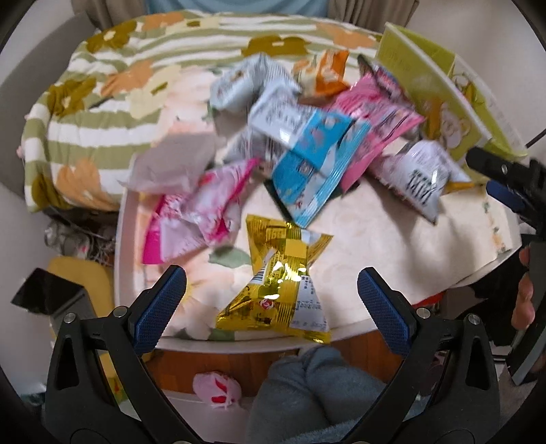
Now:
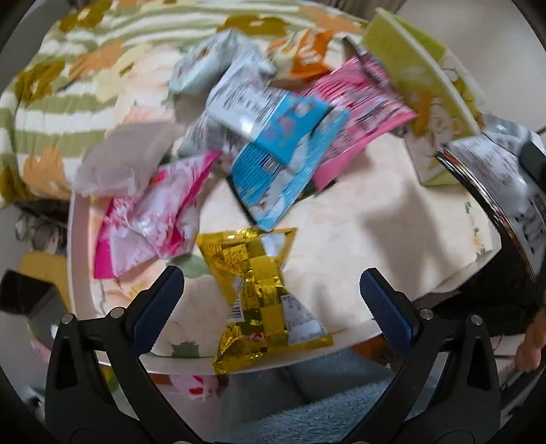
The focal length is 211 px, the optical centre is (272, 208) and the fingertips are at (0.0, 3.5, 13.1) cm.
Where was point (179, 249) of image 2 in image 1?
[225, 237]
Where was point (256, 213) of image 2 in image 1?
[293, 211]
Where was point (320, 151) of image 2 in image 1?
[346, 158]
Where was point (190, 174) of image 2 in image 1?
[235, 175]
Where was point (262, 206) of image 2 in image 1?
[298, 205]
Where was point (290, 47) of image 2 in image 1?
[313, 68]
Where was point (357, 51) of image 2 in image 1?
[371, 66]
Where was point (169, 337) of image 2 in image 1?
[207, 320]
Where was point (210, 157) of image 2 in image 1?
[251, 163]
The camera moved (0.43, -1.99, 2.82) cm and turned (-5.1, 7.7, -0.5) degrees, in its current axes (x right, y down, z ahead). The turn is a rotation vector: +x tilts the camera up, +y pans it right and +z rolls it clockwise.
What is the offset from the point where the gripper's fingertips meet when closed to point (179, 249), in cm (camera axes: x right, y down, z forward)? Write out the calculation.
Same point in image 1: (225, 237)
Lens distortion: small
With the camera's turn undone = (225, 237) rotated by (5.1, -7.7, 0.5) degrees = (194, 218)
Disparity in y = 218 - 249 = -31 px
Pixels from centre = 218 - 208 = 10 px
Depth = (focal length · move down - pixels from centre · move ahead) / disparity = (211 · (-1.99) - 10 · 2.82) / (-31) = (-419.89 - 28.2) / (-31) = -448.09 / (-31) = 14.5 cm
Right of the camera ≈ -7.0 cm
Down from the camera ≈ 3.0 cm
Offset = (right, down, depth) - fingertips = (-7.0, 3.0, 14.5) - (0.0, 3.5, 13.1) = (-7.0, -0.5, 1.4) cm
If I closed now, would that point be between the fingertips? no
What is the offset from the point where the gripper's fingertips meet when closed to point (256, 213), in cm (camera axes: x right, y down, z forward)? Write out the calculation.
Same point in image 1: (293, 211)
Lens distortion: small
With the camera's turn undone = (293, 211) rotated by (5.1, -7.7, 0.5) degrees = (265, 192)
Disparity in y = 192 - 213 = -21 px
Pixels from centre = 192 - 208 = -16 px
Depth = (focal length · move down - pixels from centre · move ahead) / disparity = (211 · (-1.99) - (-16) · 2.82) / (-21) = (-419.89 - (-45.12)) / (-21) = -374.77 / (-21) = 17.8 cm
Right of the camera = (x - centre x) · depth / focal length = (256 - 272) · 17.8 / 211 = -1.3 cm
Down from the camera = (y - centre y) · depth / focal length = (213 - 208) · 17.8 / 211 = 0.4 cm
Offset = (right, down, depth) - fingertips = (-1.3, 0.4, 17.8) - (0.0, 3.5, 13.1) = (-1.3, -3.1, 4.7) cm
If I closed now, would that point be between the fingertips? no
